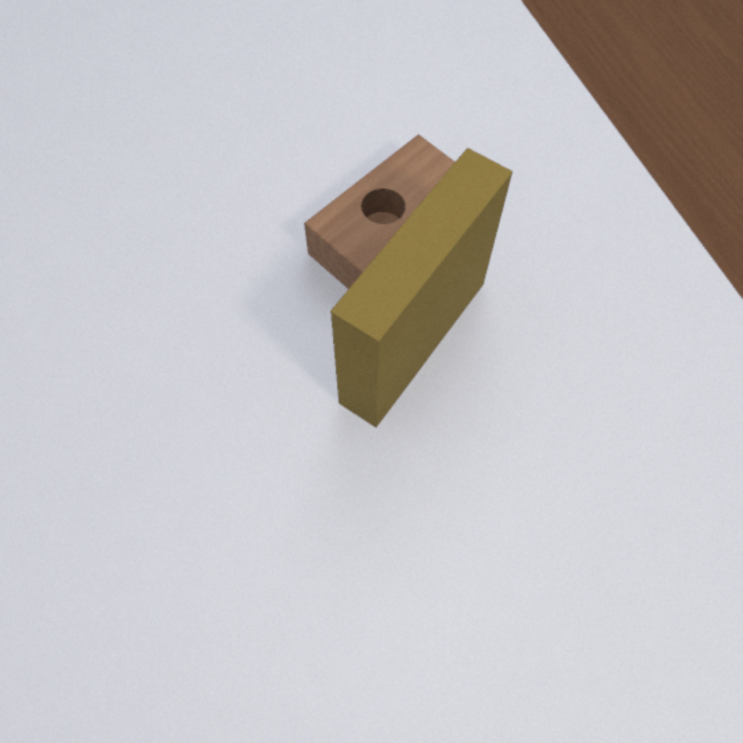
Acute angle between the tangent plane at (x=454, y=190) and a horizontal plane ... 0°
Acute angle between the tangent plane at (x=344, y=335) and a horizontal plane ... 90°
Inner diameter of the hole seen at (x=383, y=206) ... 0.9 inches
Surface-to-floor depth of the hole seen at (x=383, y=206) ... 0.8 inches
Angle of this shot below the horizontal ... 64°
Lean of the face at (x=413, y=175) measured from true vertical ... 90°
